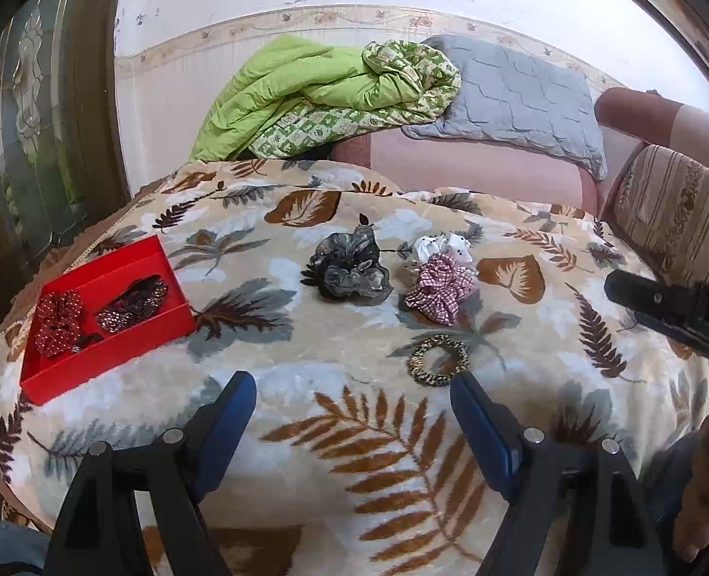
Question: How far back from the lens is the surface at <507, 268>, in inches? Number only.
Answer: 17.1

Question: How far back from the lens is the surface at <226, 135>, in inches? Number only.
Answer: 25.8

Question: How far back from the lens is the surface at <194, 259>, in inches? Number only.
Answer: 15.8

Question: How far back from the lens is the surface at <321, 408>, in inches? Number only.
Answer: 8.3

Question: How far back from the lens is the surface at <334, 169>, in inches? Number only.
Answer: 25.1

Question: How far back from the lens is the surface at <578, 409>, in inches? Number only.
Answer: 8.0

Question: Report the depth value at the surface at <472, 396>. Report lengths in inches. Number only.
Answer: 3.6

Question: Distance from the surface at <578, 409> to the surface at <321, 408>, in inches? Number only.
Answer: 9.5

